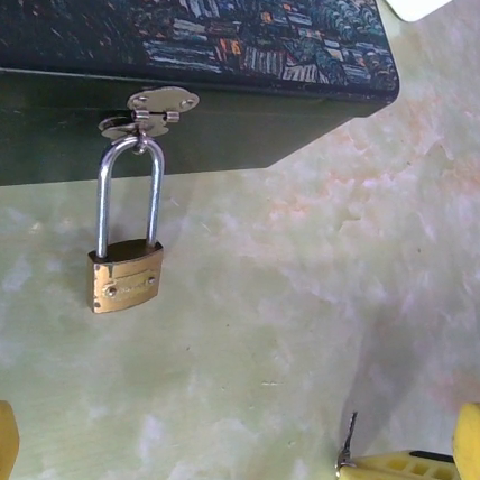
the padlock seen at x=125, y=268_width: 2.3 cm
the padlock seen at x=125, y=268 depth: 16.9 cm
